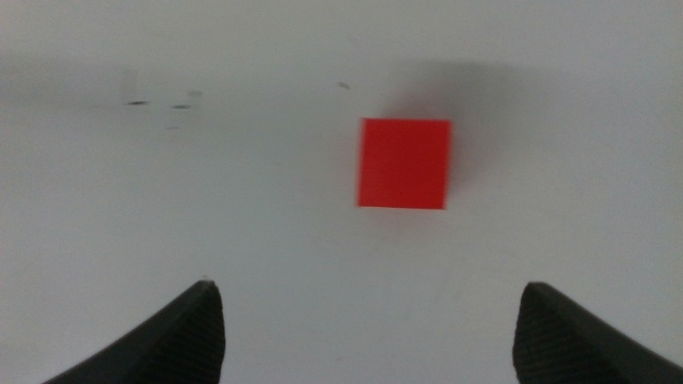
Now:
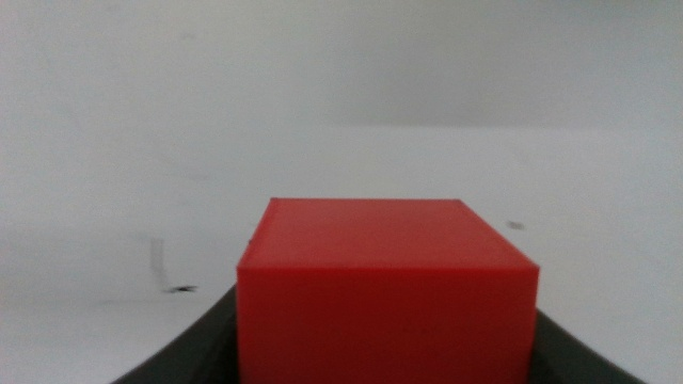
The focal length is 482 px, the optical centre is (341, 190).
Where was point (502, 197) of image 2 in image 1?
[336, 61]
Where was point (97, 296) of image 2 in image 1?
[85, 97]
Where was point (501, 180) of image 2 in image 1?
[336, 49]
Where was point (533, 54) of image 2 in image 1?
out of view
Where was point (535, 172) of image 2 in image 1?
[359, 45]
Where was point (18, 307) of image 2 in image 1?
[40, 99]
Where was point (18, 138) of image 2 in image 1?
out of view
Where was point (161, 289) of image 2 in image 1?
[122, 102]
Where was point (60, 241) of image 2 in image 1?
[70, 60]
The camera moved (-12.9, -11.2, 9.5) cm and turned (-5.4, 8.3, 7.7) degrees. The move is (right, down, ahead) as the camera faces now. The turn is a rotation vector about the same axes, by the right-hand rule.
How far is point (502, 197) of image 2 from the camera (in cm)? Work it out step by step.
In image 1: (336, 61)
Lens distortion: small
Corrected for the turn = (336, 61) rotated by (5.4, -8.3, -7.7) degrees = (243, 15)
Parallax in x = 243 − 502 = -259 px
Pixels from centre = 243 − 341 = -98 px
Depth = (focal length × move right − pixels from centre × move ahead) / parallax = (482 × (-12.9) − (-98) × 9.5) / (-259) = (-6217.8 − (-931)) / (-259) = -5286.8 / (-259) = 20.4 cm
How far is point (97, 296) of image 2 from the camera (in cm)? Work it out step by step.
In image 1: (85, 97)
Lens distortion: small
Corrected for the turn = (85, 97) rotated by (5.4, -8.3, -7.7) degrees = (-35, 82)
Parallax in y = 82 − 296 = -214 px
Pixels from centre = 82 − 190 = -108 px
Depth = (focal length × move down − pixels from centre × move ahead) / parallax = (482 × (-11.2) − (-108) × 9.5) / (-214) = (-5398.4 − (-1026)) / (-214) = -4372.4 / (-214) = 20.4 cm
